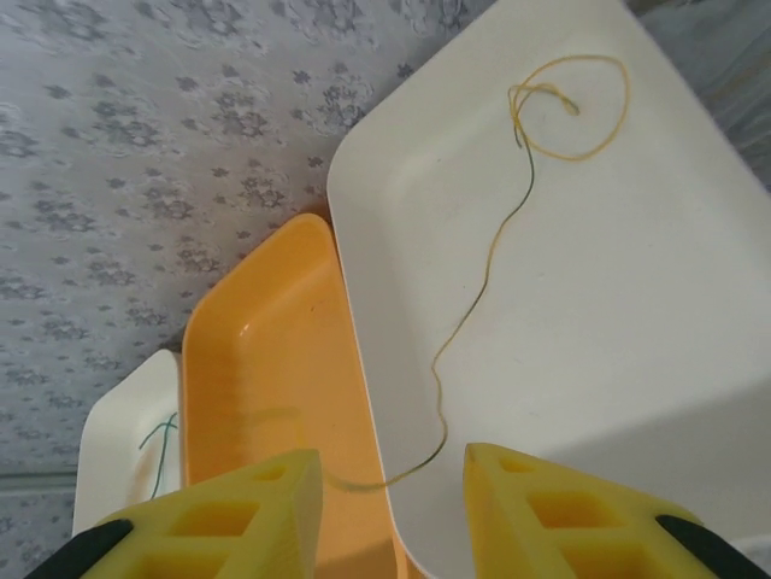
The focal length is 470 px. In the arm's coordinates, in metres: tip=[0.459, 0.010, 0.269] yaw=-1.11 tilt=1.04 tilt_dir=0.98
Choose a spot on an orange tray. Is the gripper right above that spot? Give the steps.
Orange tray: at (271, 373)
Going straight down, the gripper lands at: (670, 475)
Error right in the image: about -0.367 m
Error up in the image: about 0.117 m
Image right, in the arm's axes = (cos(yaw), sin(yaw)) = (cos(-1.11), sin(-1.11)) = (0.445, -0.896)
Image up, in the arm's axes = (-sin(yaw), cos(yaw)) = (0.896, 0.445)
Move = error right * image right + error up * image up = -0.367 * (0.445, -0.896) + 0.117 * (0.896, 0.445) = (-0.058, 0.381) m
Target = tip + move = (0.459, 0.010) + (-0.058, 0.381) = (0.401, 0.391) m
Length of the move = sqrt((-0.058)^2 + 0.381^2) = 0.385 m
Lined up (within 0.02 m)? 0.385 >= 0.02, so no
